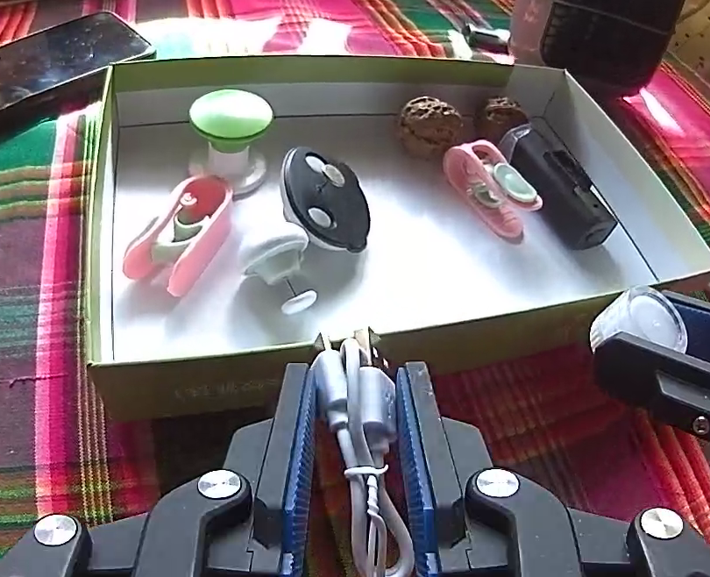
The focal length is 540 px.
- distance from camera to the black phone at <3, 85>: 8.7 inches
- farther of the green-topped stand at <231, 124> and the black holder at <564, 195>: The black holder
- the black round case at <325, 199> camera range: 7.8 inches
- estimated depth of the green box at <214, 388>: 5.8 inches
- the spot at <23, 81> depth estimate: 8.8 inches
